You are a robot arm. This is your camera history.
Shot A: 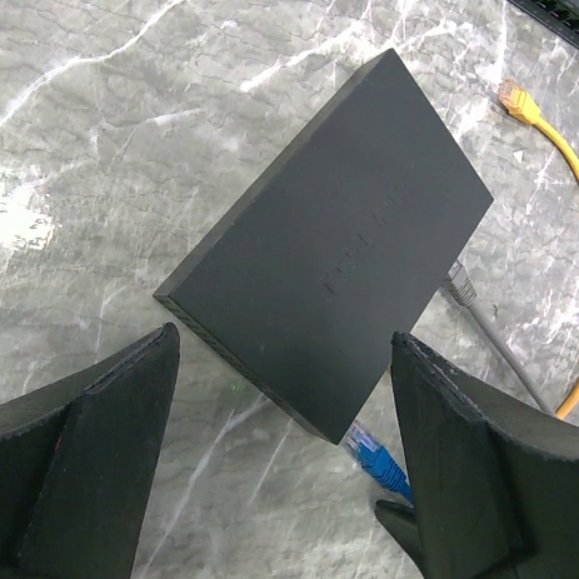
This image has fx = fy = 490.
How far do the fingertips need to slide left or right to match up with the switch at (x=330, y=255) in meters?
Right 0.017 m.

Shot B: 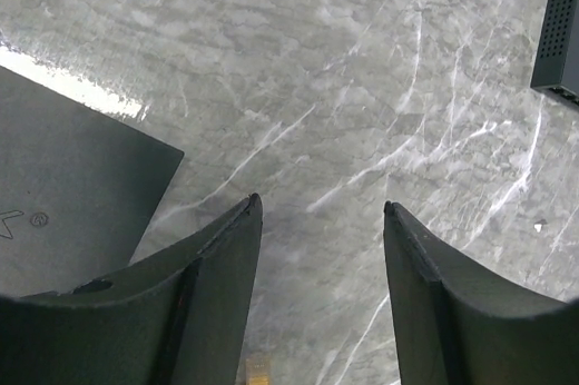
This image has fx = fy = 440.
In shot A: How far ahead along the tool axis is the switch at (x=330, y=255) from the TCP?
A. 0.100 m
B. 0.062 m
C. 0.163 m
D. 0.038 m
B.

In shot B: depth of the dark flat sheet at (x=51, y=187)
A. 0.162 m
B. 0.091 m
A.

